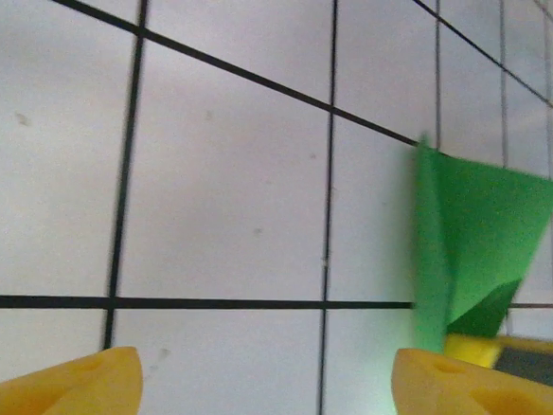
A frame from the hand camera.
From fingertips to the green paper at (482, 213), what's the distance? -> 20.1 cm
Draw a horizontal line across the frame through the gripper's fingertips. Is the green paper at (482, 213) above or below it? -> above
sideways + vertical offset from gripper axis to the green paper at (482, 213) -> 13.7 cm to the right / 2.2 cm down
